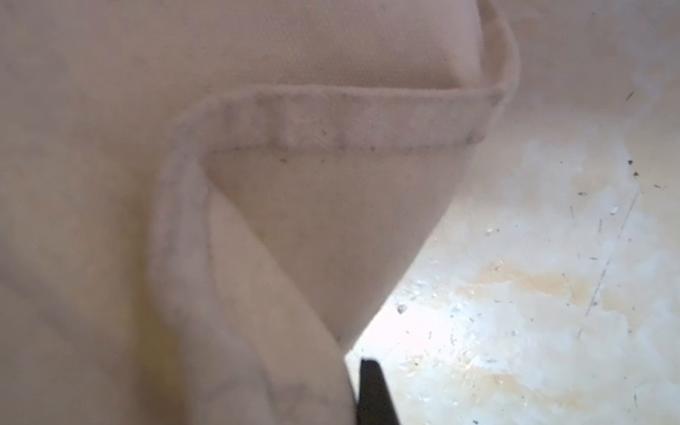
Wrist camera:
| camera-to-spot at pixel [636, 148] distance | 177 mm |
| distance from camera to the spot at pixel [640, 56] | 168 mm |
| the spot at pixel [572, 95] vs the spot at pixel [319, 387] closest | the spot at pixel [319, 387] |
